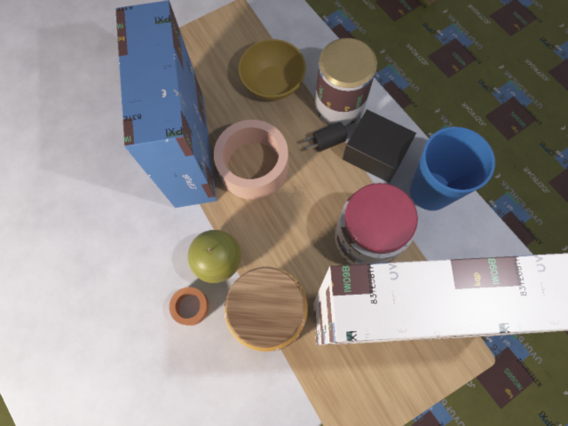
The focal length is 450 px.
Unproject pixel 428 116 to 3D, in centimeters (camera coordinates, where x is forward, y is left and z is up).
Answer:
(152.1, -49.3, 32.9)

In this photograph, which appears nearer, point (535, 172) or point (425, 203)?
point (425, 203)

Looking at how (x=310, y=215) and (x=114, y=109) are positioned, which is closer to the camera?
(x=310, y=215)

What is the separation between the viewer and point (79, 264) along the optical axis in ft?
1.99

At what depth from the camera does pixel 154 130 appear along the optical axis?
0.44 m

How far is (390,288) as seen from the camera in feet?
1.04

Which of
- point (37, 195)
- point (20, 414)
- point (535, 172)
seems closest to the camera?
point (20, 414)

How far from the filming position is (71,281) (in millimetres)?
599

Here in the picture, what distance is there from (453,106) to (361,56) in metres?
1.09

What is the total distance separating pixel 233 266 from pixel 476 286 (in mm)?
311

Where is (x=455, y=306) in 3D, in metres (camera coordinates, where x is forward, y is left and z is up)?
(0.312, -0.120, -0.066)

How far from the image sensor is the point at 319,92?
2.002 feet

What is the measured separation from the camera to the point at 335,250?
60.4 cm

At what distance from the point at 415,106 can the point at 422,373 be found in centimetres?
116.5

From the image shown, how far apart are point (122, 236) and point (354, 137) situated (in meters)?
0.35

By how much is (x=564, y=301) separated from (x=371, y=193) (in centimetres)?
24.1

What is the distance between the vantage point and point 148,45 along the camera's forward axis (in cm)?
47.1

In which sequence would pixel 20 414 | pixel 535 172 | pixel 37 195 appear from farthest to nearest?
pixel 535 172
pixel 37 195
pixel 20 414

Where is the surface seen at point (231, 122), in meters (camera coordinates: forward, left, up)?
(0.665, 0.079, 0.136)

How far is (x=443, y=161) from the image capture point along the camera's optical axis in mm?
600

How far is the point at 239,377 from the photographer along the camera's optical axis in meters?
0.56

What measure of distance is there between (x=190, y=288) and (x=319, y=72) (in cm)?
32.4

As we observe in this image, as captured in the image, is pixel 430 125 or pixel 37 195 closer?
pixel 37 195
